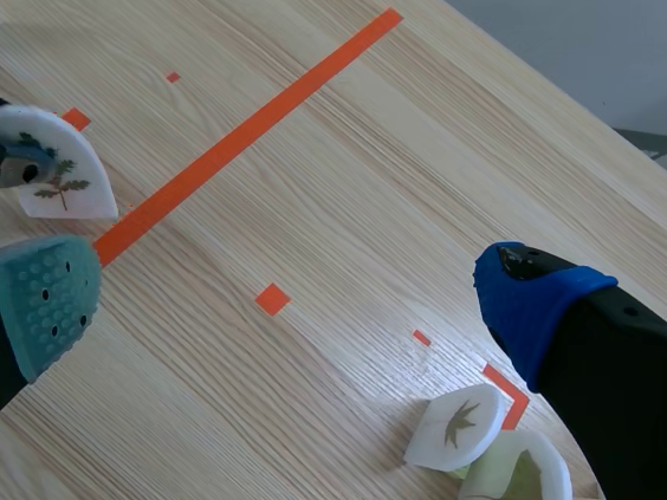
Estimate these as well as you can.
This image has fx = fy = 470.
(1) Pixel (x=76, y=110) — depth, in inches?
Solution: around 14.6 in
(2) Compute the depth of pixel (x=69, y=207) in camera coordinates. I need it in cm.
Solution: around 31.7 cm
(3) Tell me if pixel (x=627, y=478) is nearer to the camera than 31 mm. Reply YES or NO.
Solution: NO
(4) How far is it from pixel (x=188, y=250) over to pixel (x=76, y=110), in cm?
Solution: around 15.3 cm
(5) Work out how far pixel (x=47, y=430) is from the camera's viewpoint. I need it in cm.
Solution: around 29.4 cm
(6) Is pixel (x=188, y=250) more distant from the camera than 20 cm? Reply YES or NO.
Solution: YES
